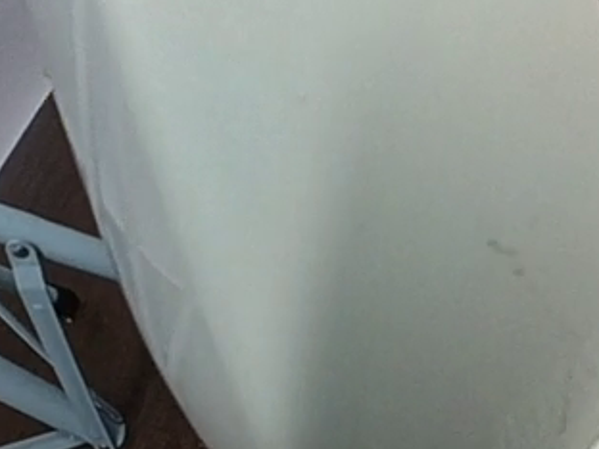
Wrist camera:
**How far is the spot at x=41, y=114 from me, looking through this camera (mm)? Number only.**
702

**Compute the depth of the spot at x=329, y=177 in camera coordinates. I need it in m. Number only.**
0.072

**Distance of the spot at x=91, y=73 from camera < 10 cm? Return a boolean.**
true

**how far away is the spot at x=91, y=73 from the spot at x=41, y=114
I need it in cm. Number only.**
70.1

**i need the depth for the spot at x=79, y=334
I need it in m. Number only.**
0.422

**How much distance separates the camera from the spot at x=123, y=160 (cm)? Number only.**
7.1

